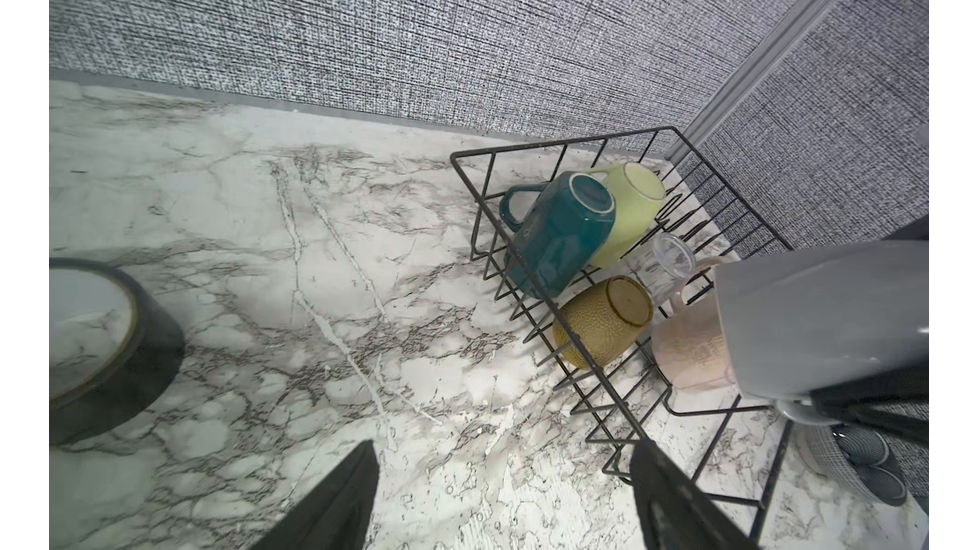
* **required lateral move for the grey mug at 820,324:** right
